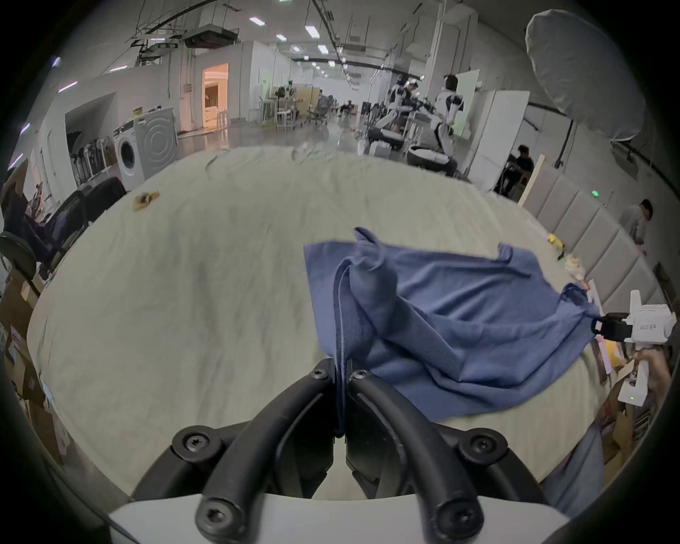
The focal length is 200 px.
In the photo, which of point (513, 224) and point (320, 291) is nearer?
point (320, 291)

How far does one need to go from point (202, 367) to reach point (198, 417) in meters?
0.058

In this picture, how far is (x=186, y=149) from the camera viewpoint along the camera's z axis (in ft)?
9.529

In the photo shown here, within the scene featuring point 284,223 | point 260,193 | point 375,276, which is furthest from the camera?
point 260,193

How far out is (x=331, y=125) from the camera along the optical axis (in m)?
4.759

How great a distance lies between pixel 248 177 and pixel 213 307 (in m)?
0.464

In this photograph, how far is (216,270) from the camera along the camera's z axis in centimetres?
27.4

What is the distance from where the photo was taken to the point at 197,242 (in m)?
0.309

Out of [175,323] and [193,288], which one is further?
[193,288]

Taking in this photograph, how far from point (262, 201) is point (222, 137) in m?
4.874

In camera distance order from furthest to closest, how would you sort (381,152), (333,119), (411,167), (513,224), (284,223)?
1. (333,119)
2. (381,152)
3. (411,167)
4. (513,224)
5. (284,223)

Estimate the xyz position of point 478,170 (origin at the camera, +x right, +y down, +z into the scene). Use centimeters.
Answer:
(220.5, -163.5, 245.0)

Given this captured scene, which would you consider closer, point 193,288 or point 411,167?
point 193,288

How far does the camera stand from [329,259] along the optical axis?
304mm

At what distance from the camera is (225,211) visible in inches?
15.28

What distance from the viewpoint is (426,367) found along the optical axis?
0.627 ft

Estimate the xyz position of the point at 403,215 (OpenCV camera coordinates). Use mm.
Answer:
(161, -148, 484)

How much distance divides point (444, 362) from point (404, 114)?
4316 millimetres

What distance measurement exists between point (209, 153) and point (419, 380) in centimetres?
116.2

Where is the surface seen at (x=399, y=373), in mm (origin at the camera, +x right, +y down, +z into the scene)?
(60, 103, 184)

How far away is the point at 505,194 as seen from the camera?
9.886ft

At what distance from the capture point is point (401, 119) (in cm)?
316.0

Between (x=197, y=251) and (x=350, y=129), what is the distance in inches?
222.43
